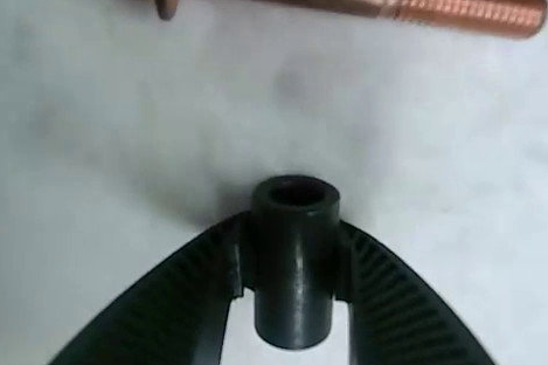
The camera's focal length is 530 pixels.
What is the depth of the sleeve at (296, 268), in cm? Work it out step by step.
True size: about 4.5 cm
Edges: (296, 176), (296, 349)
Size in the image = 349 - 176 = 173 px
Distance from the camera = focal length * true size / size in the image = 530 * 4.5 / 173 = 13.8 cm
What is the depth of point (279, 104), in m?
0.139
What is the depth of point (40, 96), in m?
0.136
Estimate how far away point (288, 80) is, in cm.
13.6
